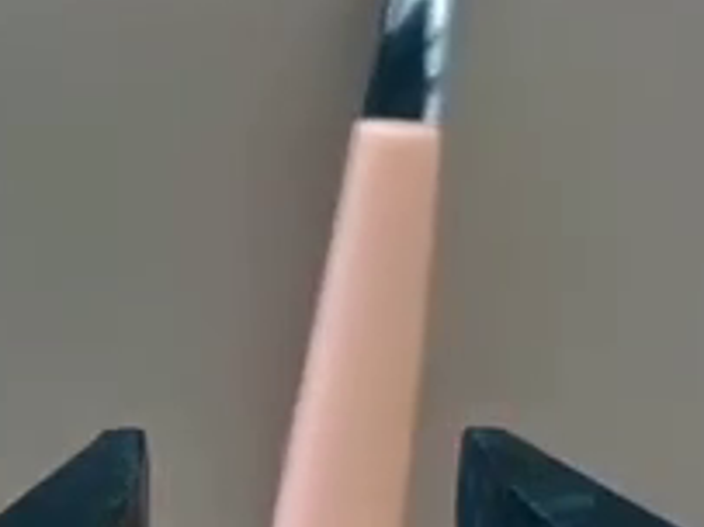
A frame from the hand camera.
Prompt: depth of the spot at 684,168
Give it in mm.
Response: 149 mm.

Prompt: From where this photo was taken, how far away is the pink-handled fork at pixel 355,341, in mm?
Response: 135 mm.

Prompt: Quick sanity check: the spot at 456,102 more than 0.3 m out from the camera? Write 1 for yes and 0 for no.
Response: 0

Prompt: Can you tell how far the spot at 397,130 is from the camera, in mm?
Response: 128 mm.

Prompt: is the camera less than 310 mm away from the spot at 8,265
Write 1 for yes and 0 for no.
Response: 1

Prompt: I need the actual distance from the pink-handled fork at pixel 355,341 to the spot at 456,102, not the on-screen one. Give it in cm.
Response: 3.1 cm.

